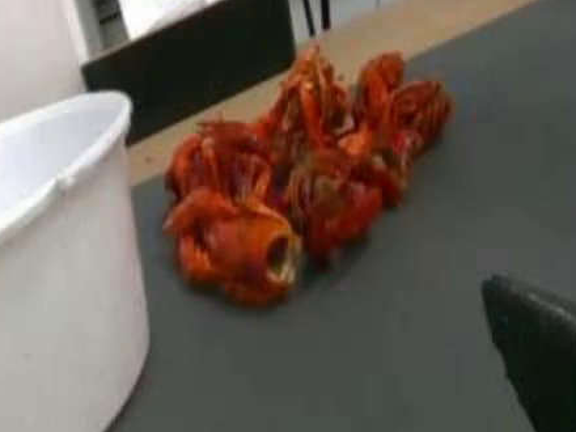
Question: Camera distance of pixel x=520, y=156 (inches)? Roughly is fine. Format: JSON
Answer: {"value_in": 15}

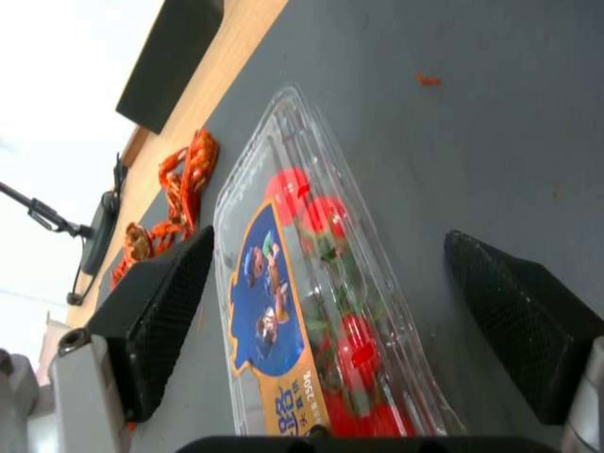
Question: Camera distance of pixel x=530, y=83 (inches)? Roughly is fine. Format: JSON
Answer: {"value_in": 5}

